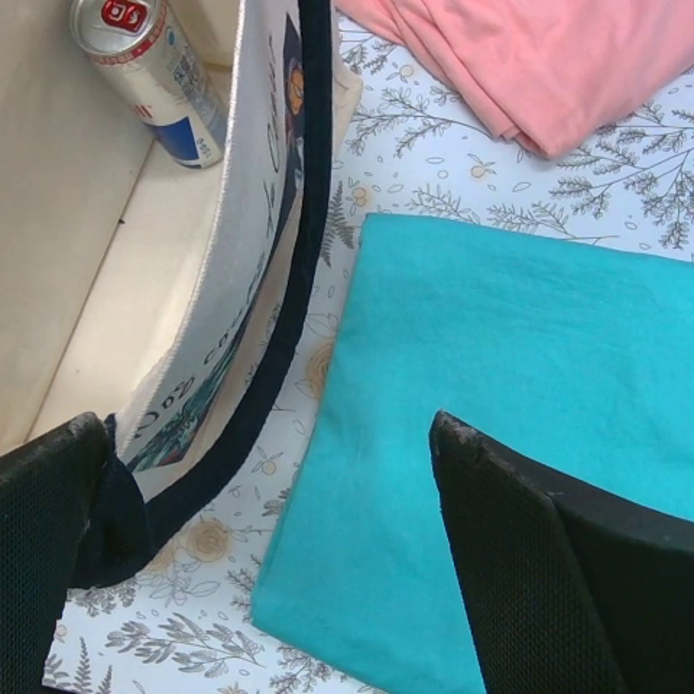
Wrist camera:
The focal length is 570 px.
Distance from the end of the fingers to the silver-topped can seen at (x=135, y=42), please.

The gap from the gripper tips to the silver-topped can seen at (x=135, y=42) is around 24 cm.

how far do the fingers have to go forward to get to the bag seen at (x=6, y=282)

In the pointing direction, the distance still to close between the jaws and the bag seen at (x=6, y=282) is 16 cm.

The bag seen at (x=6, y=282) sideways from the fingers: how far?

In the left-right direction, the bag seen at (x=6, y=282) is displaced from the claw by 15 cm left.

